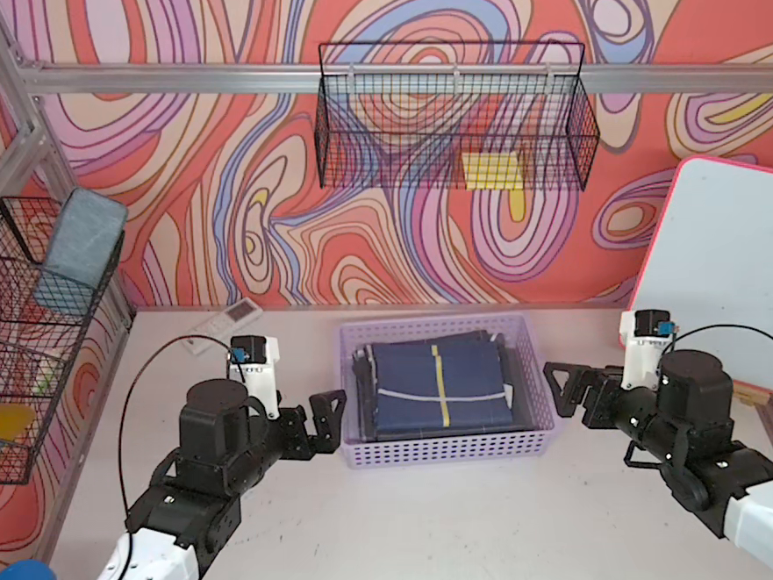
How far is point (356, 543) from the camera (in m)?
0.933
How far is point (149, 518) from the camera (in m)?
0.562
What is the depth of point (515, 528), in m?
0.947
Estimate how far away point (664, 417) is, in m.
0.655
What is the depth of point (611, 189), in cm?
108.9
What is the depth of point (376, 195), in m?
1.090
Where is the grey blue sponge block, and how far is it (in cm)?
(89, 229), 82.2 cm
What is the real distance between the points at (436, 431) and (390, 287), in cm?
35.5
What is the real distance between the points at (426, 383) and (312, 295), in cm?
32.9
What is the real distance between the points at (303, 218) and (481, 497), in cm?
56.1
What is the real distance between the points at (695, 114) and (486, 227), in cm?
36.6
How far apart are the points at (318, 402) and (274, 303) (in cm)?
57.6
